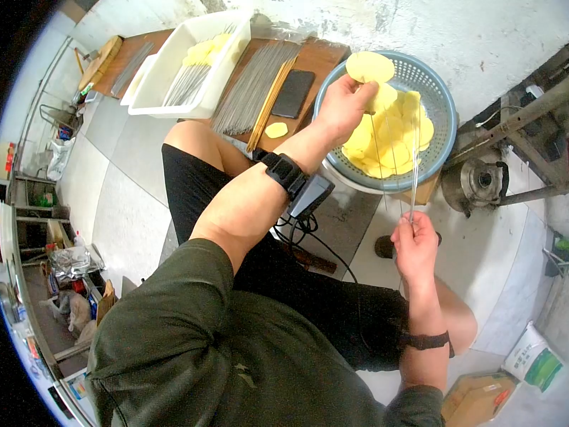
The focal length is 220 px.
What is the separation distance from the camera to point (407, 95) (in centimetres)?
43.0

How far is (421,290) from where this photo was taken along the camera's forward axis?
27.7cm

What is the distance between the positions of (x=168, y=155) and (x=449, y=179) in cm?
85.3

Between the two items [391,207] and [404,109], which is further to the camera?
[391,207]

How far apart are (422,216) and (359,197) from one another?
469mm

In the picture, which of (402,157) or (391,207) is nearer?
(402,157)

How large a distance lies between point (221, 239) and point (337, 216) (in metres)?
0.579

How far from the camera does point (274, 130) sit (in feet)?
1.720

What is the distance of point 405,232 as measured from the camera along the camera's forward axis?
1.017 feet

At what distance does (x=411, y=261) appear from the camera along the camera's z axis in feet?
0.947

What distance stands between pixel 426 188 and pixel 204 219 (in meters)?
0.568

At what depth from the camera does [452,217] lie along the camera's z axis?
0.676 m

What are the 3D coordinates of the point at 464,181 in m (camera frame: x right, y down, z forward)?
(0.605, -0.114, 0.552)

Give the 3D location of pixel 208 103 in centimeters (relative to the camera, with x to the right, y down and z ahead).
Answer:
(-21.8, -29.2, 51.6)

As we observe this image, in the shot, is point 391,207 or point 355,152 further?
point 391,207

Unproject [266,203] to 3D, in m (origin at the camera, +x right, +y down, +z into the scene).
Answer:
(-0.024, -0.013, 0.292)

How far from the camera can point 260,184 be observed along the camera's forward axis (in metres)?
0.285

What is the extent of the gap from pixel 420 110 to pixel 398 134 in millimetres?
94

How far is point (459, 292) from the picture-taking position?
659 millimetres

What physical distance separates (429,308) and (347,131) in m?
0.308

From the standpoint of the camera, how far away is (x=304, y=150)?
0.289 metres
